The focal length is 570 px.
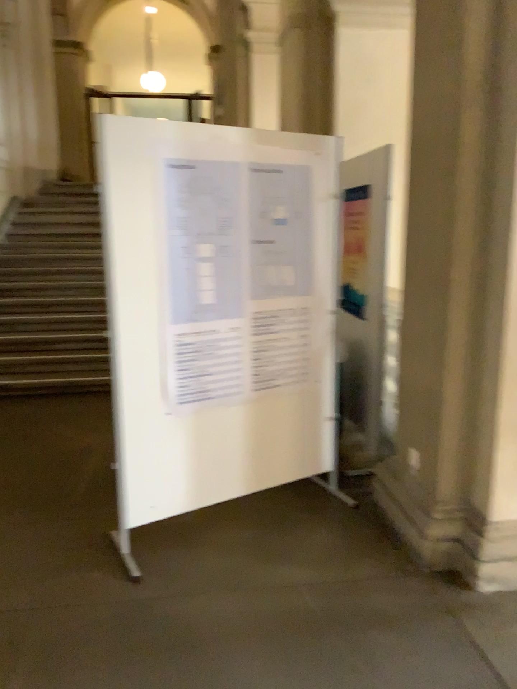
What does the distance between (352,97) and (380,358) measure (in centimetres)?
233

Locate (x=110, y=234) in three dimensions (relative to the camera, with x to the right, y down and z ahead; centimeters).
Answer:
(-62, -45, 237)

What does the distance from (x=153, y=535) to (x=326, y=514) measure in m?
0.90

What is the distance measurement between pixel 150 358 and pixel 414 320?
127cm

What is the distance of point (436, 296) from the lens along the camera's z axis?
2527 millimetres

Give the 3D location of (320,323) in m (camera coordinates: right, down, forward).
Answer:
(0.32, -0.10, 2.99)

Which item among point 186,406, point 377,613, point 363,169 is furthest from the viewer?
point 363,169

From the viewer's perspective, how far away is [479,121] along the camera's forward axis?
2.24m

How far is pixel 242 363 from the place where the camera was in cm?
280

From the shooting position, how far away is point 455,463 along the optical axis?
8.33ft

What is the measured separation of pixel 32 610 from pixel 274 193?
2.08m

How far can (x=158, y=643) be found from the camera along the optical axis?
81.5 inches

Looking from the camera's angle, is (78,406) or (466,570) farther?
(78,406)

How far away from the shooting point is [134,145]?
93.0 inches

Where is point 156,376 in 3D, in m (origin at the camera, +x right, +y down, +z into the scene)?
(-0.47, 0.16, 2.59)

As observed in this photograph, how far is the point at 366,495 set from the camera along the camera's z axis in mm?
3221

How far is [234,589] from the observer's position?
94.0 inches

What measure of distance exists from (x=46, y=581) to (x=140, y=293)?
4.28ft

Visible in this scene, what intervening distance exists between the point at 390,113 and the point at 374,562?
3.49 metres

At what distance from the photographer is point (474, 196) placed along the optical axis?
7.54 feet

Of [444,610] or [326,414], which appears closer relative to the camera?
[444,610]

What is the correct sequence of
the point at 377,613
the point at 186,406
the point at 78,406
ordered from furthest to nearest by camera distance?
the point at 78,406
the point at 186,406
the point at 377,613

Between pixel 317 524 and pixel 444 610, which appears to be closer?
pixel 444 610
